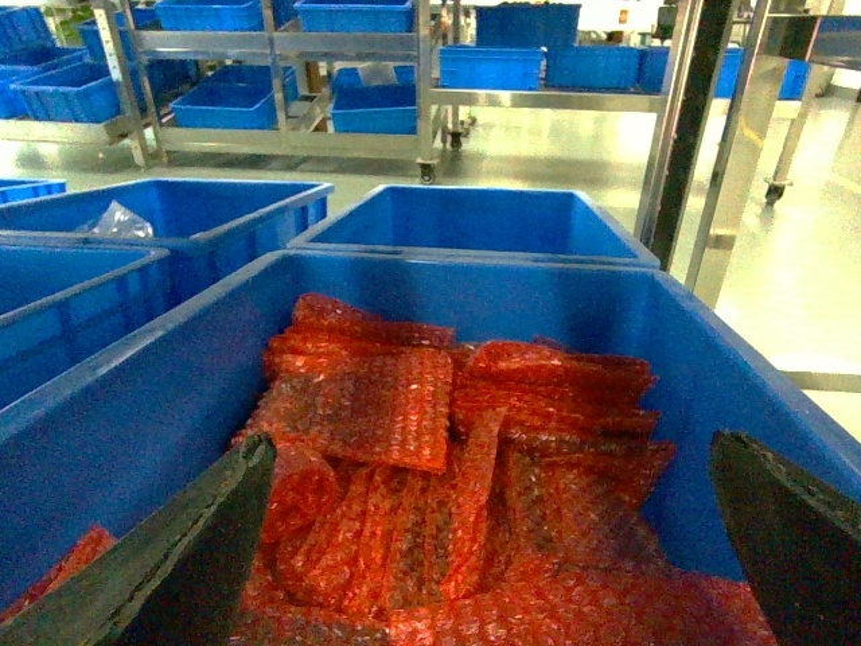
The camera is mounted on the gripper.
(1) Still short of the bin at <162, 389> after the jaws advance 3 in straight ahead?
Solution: yes
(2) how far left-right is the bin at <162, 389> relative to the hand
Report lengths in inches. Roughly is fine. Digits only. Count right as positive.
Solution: -7
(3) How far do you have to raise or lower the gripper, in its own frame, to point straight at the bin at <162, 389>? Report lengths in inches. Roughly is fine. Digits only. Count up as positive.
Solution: -4
